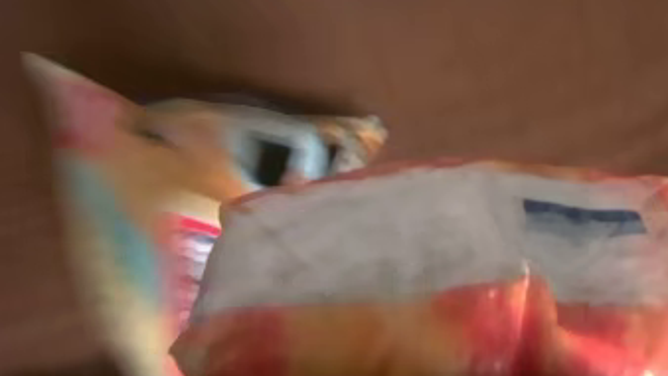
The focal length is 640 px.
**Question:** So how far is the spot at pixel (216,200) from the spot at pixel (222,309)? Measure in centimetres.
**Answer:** 15.0 centimetres.

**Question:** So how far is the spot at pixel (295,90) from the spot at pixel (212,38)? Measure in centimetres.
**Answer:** 4.4 centimetres.

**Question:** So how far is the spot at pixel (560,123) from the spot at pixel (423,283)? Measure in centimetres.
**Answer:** 30.0 centimetres.

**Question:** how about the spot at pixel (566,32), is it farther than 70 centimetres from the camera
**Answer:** No.

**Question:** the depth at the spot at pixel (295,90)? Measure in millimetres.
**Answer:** 305 millimetres.

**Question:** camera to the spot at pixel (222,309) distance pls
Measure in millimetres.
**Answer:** 71 millimetres.

